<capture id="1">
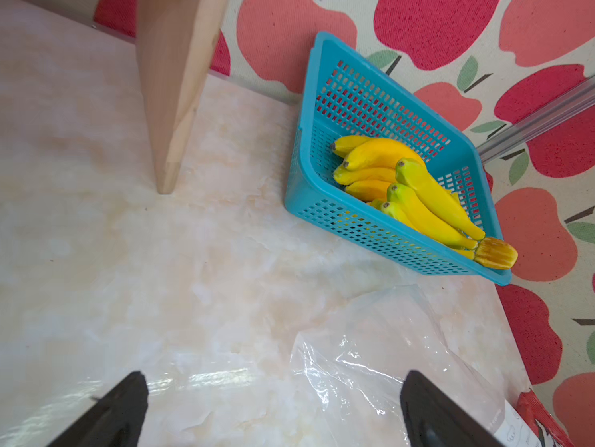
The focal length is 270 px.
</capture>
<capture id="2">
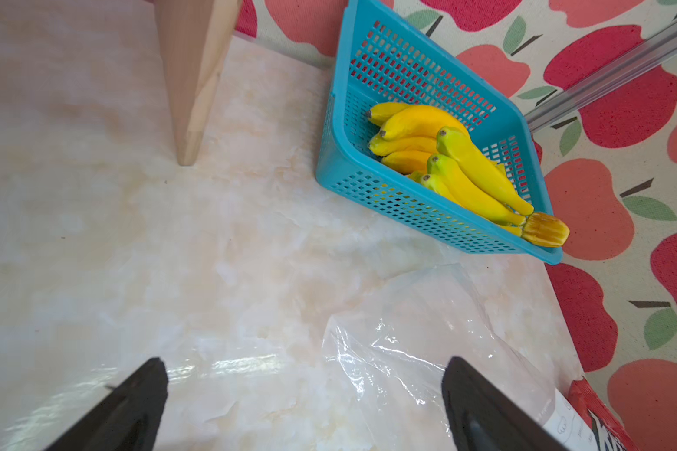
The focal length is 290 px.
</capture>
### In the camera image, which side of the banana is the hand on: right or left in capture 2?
left

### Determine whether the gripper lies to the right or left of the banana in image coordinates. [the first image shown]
left

